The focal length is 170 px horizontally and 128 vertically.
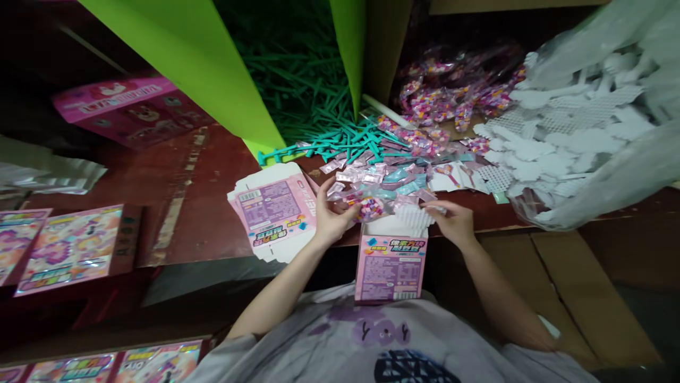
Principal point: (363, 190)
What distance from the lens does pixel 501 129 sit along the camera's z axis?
1.455ft

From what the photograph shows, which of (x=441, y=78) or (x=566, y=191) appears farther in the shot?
(x=441, y=78)

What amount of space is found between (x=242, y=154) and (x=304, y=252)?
1.319 feet

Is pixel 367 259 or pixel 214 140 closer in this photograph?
pixel 367 259

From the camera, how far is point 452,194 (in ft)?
1.40

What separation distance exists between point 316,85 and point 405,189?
42.8cm

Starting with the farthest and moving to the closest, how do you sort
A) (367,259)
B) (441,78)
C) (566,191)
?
(441,78) > (566,191) > (367,259)

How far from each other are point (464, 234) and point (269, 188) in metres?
0.42

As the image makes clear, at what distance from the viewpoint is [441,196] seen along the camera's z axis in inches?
16.70

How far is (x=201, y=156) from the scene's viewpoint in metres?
0.46

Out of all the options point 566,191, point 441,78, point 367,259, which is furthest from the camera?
point 441,78

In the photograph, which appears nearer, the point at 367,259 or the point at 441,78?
the point at 367,259

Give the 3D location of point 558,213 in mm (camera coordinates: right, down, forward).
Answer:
(441, 69, 381)

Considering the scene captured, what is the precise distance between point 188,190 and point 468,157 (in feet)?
2.41

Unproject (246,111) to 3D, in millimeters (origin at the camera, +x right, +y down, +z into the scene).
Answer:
(-232, -208, 336)

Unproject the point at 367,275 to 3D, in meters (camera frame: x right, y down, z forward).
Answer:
(0.009, 0.219, 0.330)

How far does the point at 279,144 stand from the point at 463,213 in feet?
1.52

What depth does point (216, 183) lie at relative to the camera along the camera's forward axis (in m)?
0.43

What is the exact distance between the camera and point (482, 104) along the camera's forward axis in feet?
1.58

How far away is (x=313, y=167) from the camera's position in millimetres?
449

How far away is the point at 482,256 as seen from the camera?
0.942 ft

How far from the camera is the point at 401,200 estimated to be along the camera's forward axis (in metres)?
0.40

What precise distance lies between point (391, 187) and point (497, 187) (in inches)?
10.67
